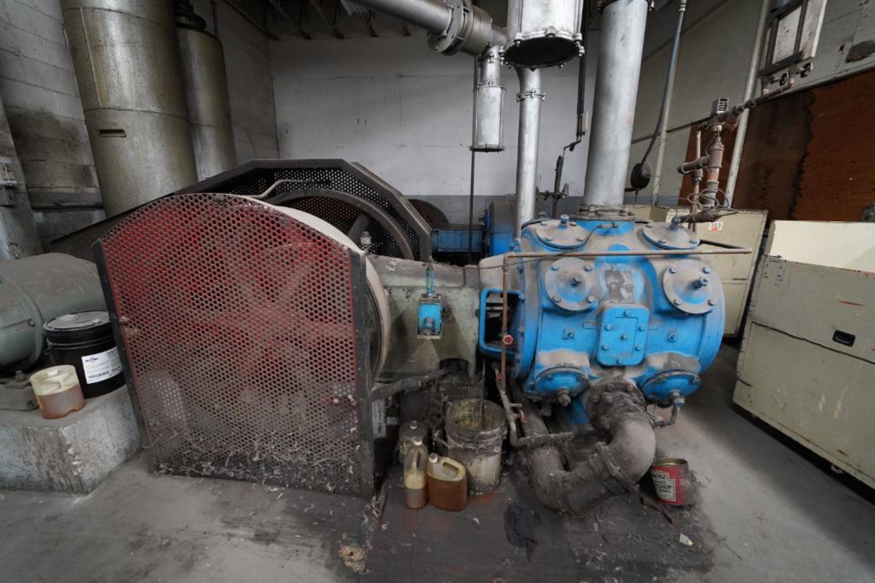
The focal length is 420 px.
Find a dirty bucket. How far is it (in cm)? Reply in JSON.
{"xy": [477, 441], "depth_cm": 161.3}
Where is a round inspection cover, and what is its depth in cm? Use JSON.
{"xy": [571, 283], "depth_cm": 163.7}
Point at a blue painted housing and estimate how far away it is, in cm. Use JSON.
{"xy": [612, 312], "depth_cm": 163.8}
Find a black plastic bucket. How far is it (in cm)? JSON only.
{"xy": [87, 350], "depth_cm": 166.4}
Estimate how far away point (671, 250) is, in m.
1.670
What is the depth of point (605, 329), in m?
1.655
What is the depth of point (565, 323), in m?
1.691
